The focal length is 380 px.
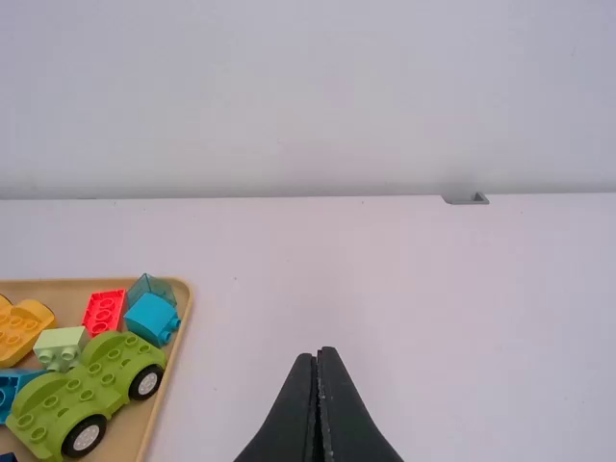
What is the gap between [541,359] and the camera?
322mm

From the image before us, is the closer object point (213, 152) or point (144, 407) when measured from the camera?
point (144, 407)

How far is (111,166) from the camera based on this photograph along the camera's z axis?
55.0 cm

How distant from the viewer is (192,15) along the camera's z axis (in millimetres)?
452

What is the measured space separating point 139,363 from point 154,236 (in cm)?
22.6

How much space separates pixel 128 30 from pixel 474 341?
0.524m

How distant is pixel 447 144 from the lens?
1.836 ft

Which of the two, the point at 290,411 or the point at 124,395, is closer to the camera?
the point at 290,411

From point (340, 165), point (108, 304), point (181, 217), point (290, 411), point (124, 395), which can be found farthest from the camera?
point (340, 165)

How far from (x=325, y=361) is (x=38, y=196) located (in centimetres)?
65.4

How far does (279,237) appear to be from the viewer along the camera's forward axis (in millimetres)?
473

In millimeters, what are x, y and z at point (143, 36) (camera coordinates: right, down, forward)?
(-214, -246, 461)

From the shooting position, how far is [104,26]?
453mm

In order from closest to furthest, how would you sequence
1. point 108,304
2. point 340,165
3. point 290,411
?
1. point 290,411
2. point 108,304
3. point 340,165

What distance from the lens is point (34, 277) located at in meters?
0.402

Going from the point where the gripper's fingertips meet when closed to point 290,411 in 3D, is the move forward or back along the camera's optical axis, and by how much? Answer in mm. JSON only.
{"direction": "back", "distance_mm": 31}

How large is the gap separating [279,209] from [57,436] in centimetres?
35.9

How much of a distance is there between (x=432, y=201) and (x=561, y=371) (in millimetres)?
296

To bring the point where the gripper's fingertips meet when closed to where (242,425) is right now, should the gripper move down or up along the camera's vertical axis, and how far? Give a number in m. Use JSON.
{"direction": "down", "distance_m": 0.104}

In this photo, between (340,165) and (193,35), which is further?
(340,165)

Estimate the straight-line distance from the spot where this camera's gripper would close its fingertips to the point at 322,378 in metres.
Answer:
0.020

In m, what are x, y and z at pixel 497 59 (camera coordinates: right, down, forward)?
(0.241, -0.234, 0.497)

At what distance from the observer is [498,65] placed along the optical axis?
0.502 meters

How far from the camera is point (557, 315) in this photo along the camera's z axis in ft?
1.200

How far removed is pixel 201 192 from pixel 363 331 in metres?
0.357

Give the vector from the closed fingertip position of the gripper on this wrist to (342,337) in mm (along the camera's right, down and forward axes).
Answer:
(23, 58, 245)

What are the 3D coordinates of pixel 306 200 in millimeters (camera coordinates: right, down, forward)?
(-14, -50, 554)
